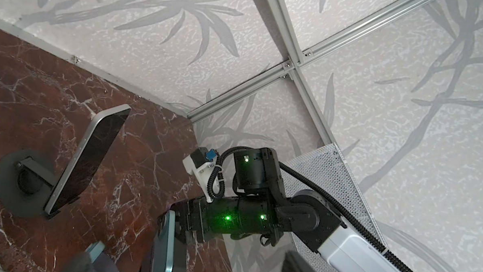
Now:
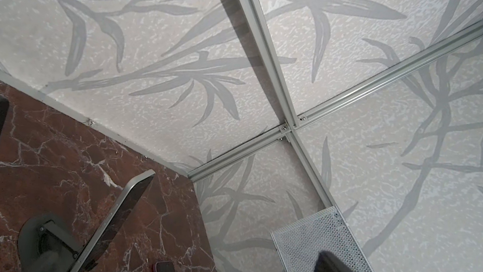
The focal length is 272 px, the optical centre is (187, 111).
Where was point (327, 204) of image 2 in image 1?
[327, 142]
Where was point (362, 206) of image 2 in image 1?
[363, 143]
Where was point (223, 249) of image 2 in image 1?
hidden
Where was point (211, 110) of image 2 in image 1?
[207, 46]
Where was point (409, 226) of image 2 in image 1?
[410, 162]
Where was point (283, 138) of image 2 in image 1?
[286, 76]
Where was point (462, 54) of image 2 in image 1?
out of view
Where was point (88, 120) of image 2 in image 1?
[73, 58]
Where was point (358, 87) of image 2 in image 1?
[372, 17]
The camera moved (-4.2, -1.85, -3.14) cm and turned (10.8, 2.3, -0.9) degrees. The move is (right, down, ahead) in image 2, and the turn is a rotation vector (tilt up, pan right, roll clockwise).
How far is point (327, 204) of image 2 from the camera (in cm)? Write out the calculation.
Same point in image 1: (327, 142)
Lens distortion: small, but non-square pixels can throw off triangulation
Depth by eye: about 75.1 cm
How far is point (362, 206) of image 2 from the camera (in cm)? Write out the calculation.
Same point in image 1: (363, 143)
Lens distortion: small, but non-square pixels can throw off triangulation
Depth by eye: about 73.7 cm
